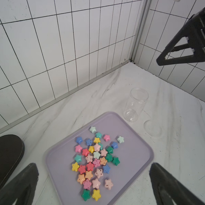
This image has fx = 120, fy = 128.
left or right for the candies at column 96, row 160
Looks like right.
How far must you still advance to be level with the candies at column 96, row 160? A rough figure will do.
18 centimetres along the approach axis.
